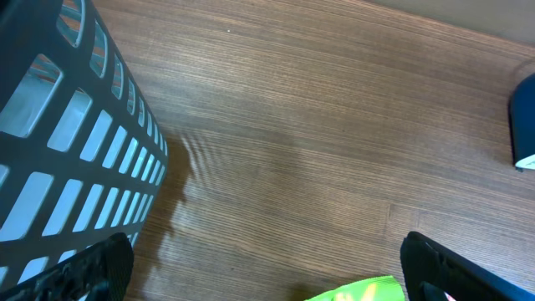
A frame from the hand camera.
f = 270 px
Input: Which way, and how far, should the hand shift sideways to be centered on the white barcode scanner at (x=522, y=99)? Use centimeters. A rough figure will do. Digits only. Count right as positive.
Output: 32
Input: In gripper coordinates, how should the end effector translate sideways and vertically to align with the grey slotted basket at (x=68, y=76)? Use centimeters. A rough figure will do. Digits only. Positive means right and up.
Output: [-8, 5]
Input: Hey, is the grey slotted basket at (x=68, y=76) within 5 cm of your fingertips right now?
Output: No
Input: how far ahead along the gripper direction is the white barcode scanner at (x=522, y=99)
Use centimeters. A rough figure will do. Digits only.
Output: 26
